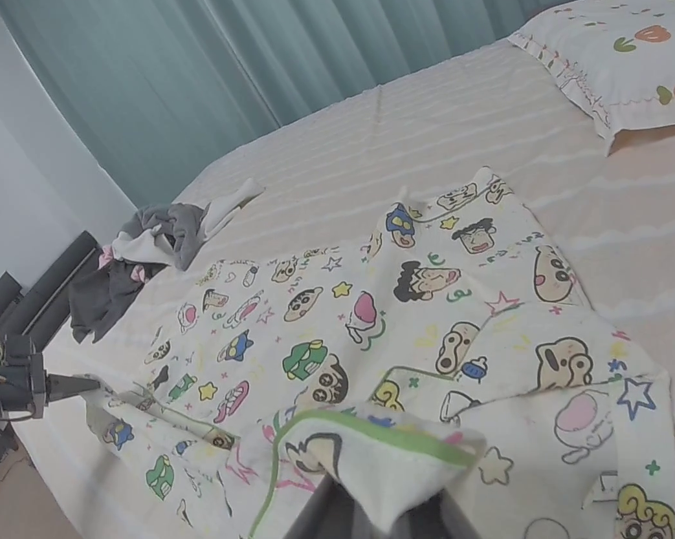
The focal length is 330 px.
**What is the depth value of the point at (435, 53) (meters)?**
Approx. 1.256 m

**What's the 3D distance the point at (649, 110) to the point at (149, 469) (meters)?**
Approx. 0.678 m

**Need to know the nearer one: the point at (572, 144) or the point at (649, 110).**
The point at (649, 110)

